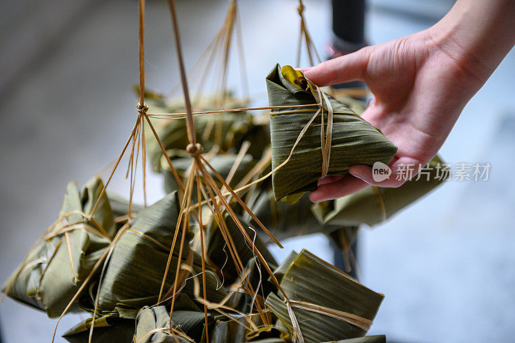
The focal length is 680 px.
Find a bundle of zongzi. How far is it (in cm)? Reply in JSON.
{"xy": [310, 143], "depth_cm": 43.0}
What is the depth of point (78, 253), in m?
0.443
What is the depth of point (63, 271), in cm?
45.2
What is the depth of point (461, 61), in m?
0.463
